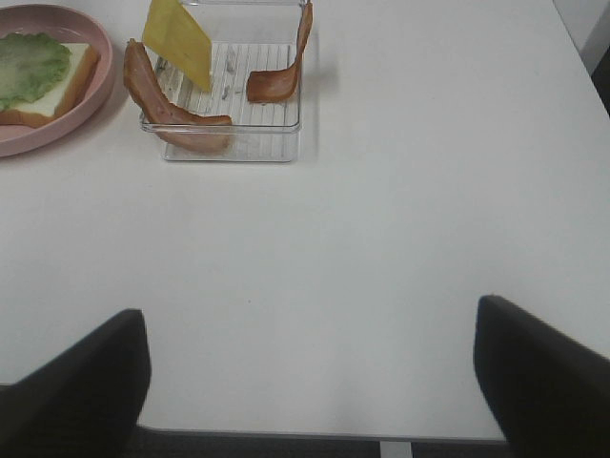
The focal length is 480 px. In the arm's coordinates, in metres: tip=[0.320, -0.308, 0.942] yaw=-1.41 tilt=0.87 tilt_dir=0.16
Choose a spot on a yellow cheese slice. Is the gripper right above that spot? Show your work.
Yellow cheese slice: pixel (172, 33)
Going straight down, the gripper lands at: (295, 420)
Gap right in the image ≈ -0.117 m
Gap up in the image ≈ 0.335 m
Image right, in the arm's axes = (cos(yaw), sin(yaw)) = (cos(-1.41), sin(-1.41)) = (0.160, -0.987)
Image up, in the arm's axes = (-sin(yaw), cos(yaw)) = (0.987, 0.160)
Move = gap right × image right + gap up × image up = -0.117 × (0.160, -0.987) + 0.335 × (0.987, 0.160) = (0.312, 0.169) m
Goal = tip + move = (0.320, -0.308) + (0.312, 0.169) = (0.632, -0.139) m
Distance to move = √(0.312² + 0.169²) = 0.355 m
Lined up (within 0.02 m)? 0.355 ≥ 0.02, so no
